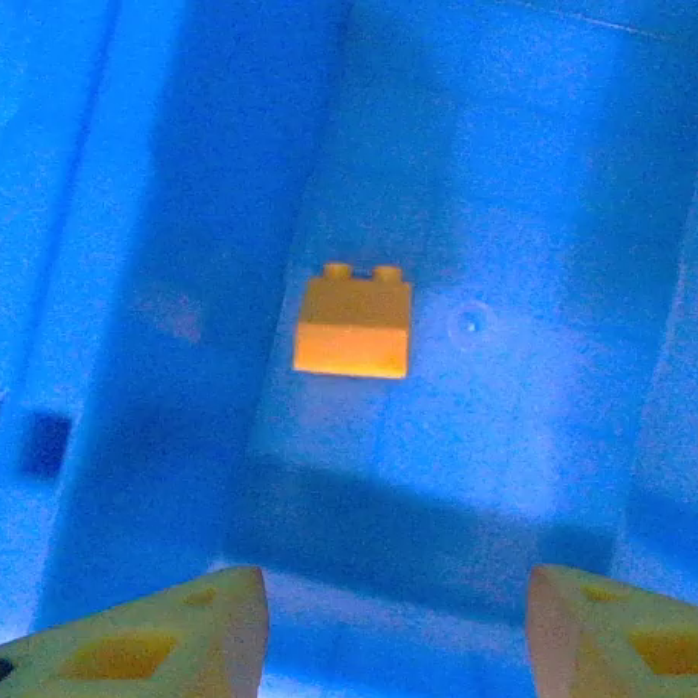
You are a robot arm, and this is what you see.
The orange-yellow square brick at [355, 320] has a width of thirty-one millimetres.
